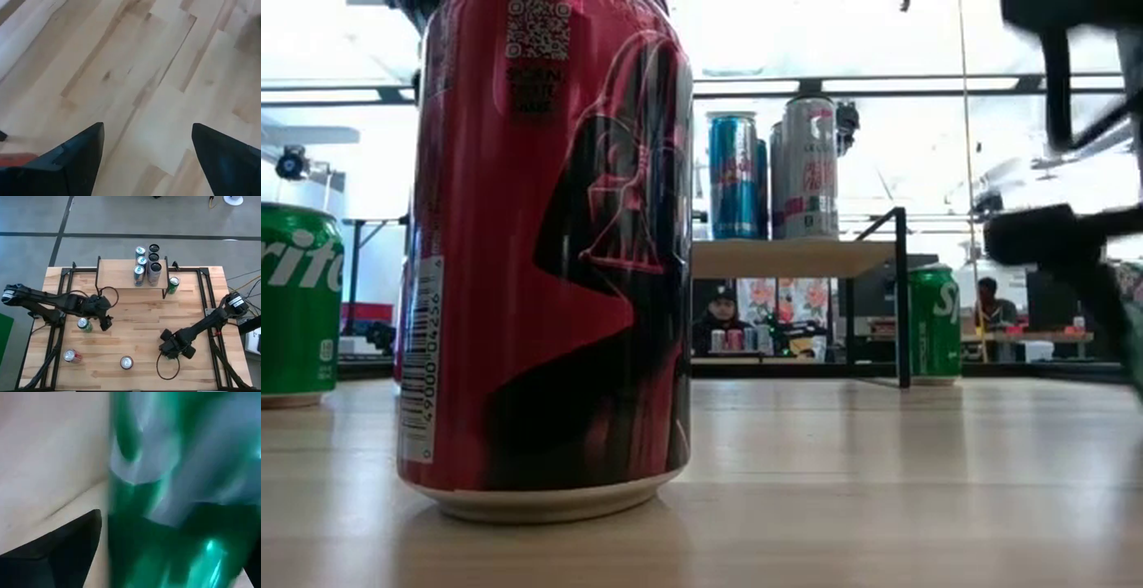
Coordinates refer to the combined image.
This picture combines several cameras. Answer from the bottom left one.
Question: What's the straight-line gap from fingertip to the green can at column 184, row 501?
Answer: I estimate 1.5 cm.

